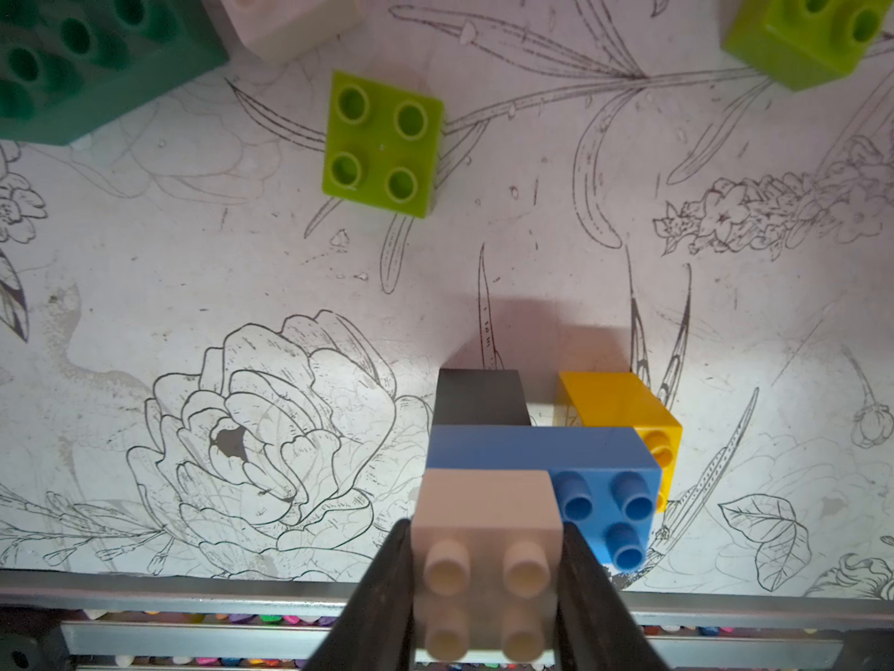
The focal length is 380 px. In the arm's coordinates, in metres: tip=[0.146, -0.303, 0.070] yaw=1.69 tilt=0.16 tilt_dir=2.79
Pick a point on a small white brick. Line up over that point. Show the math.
Small white brick: at (488, 529)
Going straight down, the gripper lands at: (488, 542)
Gap right in the image ≈ -0.001 m
Gap up in the image ≈ 0.018 m
Image right, in the arm's axes = (cos(yaw), sin(yaw)) = (cos(1.69), sin(1.69)) = (-0.119, 0.993)
Image up, in the arm's axes = (-sin(yaw), cos(yaw)) = (-0.993, -0.119)
Move = gap right × image right + gap up × image up = -0.001 × (-0.119, 0.993) + 0.018 × (-0.993, -0.119) = (-0.018, -0.003) m
New position = tip + move = (0.146, -0.303) + (-0.018, -0.003) = (0.128, -0.306) m
Length of the move = √((-0.018)² + (-0.003)²) = 0.018 m
Already lined up (within 0.02 m)? 0.018 < 0.02, so yes
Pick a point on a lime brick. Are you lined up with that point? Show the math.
Lime brick: at (383, 129)
Going straight down, the gripper lands at: (488, 542)
Gap right in the image ≈ -0.025 m
Gap up in the image ≈ 0.095 m
Image right, in the arm's axes = (cos(yaw), sin(yaw)) = (cos(1.69), sin(1.69)) = (-0.119, 0.993)
Image up, in the arm's axes = (-sin(yaw), cos(yaw)) = (-0.993, -0.119)
Move = gap right × image right + gap up × image up = -0.025 × (-0.119, 0.993) + 0.095 × (-0.993, -0.119) = (-0.091, -0.036) m
New position = tip + move = (0.146, -0.303) + (-0.091, -0.036) = (0.055, -0.339) m
Length of the move = √((-0.091)² + (-0.036)²) = 0.098 m
Lined up (within 0.02 m)? 0.098 ≥ 0.02, so no
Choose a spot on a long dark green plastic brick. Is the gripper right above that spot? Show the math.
Long dark green plastic brick: at (66, 61)
Going straight down, the gripper lands at: (488, 542)
Gap right in the image ≈ -0.109 m
Gap up in the image ≈ 0.111 m
Image right, in the arm's axes = (cos(yaw), sin(yaw)) = (cos(1.69), sin(1.69)) = (-0.119, 0.993)
Image up, in the arm's axes = (-sin(yaw), cos(yaw)) = (-0.993, -0.119)
Move = gap right × image right + gap up × image up = -0.109 × (-0.119, 0.993) + 0.111 × (-0.993, -0.119) = (-0.097, -0.121) m
New position = tip + move = (0.146, -0.303) + (-0.097, -0.121) = (0.049, -0.424) m
Length of the move = √((-0.097)² + (-0.121)²) = 0.155 m
Lined up (within 0.02 m)? 0.155 ≥ 0.02, so no
